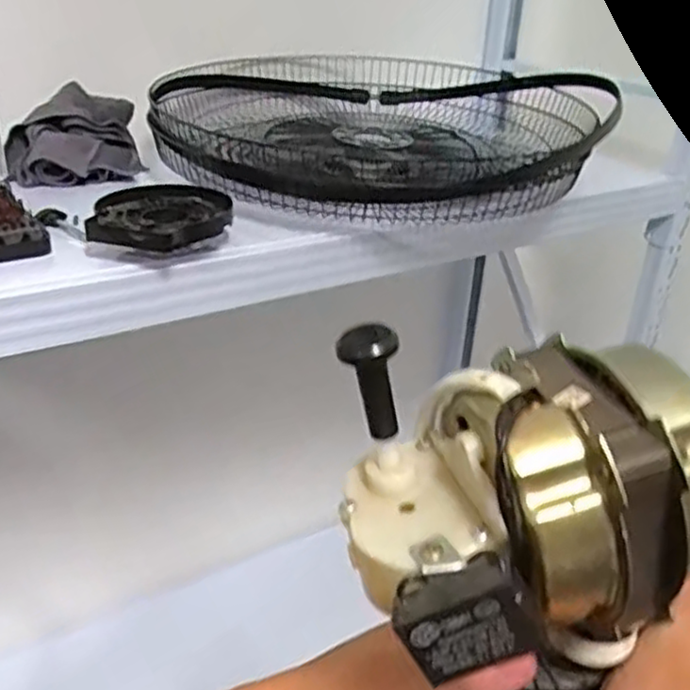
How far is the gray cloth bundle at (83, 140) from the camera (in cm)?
81.4
